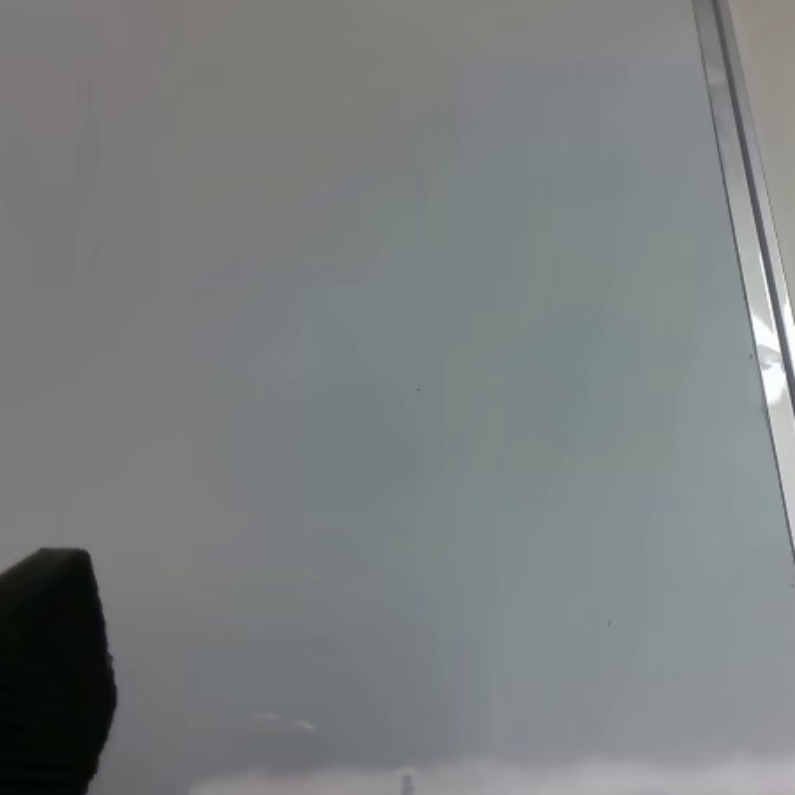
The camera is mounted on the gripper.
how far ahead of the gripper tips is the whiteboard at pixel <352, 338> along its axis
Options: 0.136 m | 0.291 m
0.291 m
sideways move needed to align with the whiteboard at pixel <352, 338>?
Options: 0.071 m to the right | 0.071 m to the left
0.071 m to the left
